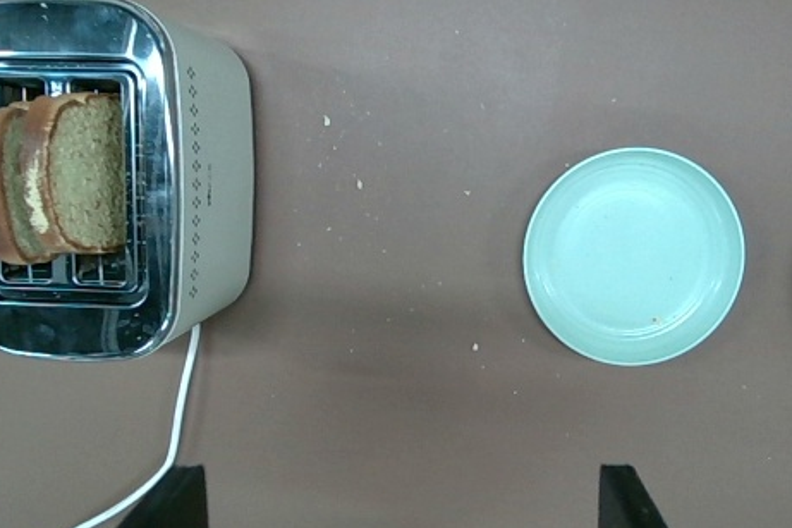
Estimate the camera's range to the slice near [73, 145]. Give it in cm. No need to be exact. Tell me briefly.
It's roughly 42 cm from the lens.
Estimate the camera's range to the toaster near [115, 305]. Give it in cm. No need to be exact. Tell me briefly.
It's roughly 45 cm from the lens.
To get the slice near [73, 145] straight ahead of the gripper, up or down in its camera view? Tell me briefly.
Up from the camera's view.
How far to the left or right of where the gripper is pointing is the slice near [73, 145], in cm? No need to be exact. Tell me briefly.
Should be 23 cm left.
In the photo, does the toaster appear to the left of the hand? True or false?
True.
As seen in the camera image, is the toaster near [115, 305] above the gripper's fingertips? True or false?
True.
